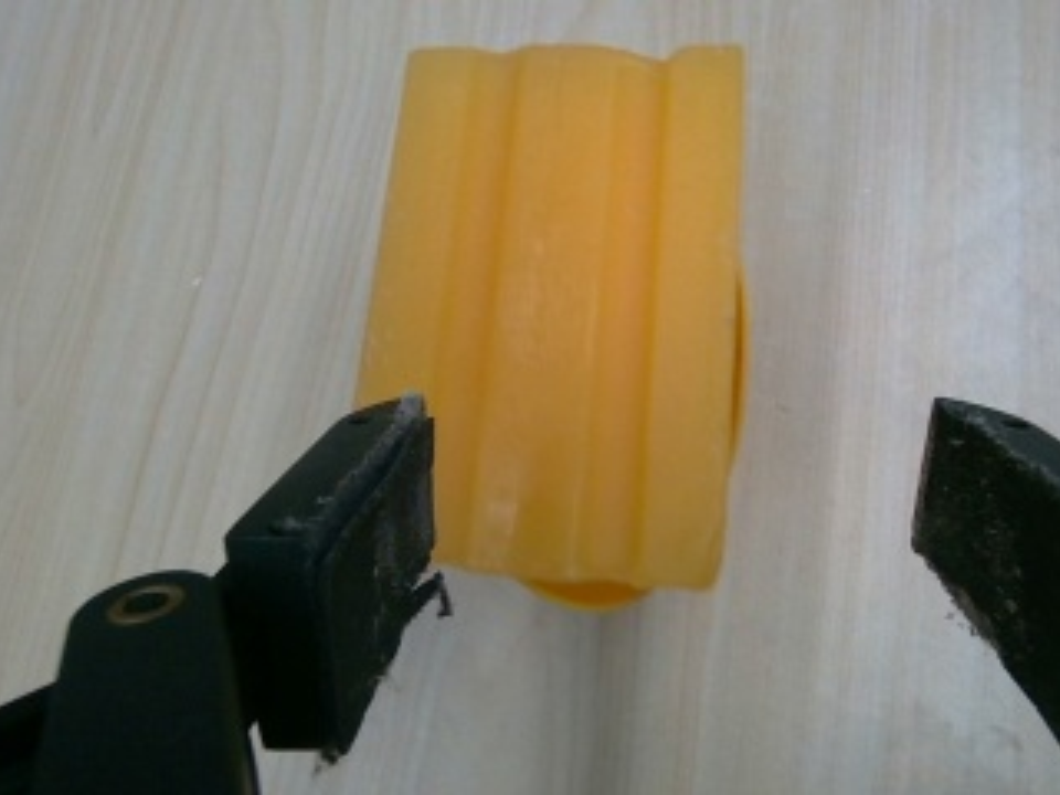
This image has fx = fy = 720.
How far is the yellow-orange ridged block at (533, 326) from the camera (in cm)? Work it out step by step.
True span ≈ 7.0 cm
Edge pixels: (369, 326), (740, 326)
Apparent span = 740 − 369 = 371 px
Depth = focal length × true span / apparent span = 720 × 7.0 / 371 = 13.6 cm
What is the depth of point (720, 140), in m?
0.138
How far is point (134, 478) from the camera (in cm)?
22.9
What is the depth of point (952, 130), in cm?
22.5
